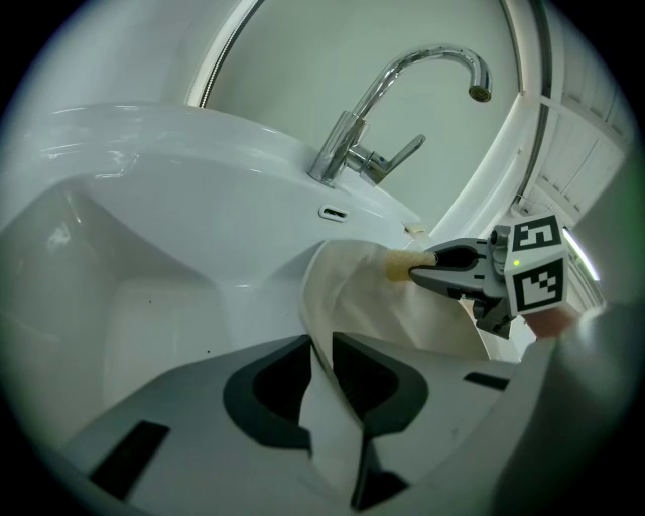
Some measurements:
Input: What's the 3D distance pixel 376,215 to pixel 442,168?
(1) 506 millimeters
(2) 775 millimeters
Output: 2
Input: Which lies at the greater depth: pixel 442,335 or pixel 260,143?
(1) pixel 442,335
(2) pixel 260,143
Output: 1
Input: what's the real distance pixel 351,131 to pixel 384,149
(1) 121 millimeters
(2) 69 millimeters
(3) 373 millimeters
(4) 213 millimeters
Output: 3
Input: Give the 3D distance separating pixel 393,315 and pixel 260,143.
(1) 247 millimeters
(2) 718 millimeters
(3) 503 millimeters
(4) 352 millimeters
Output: 4
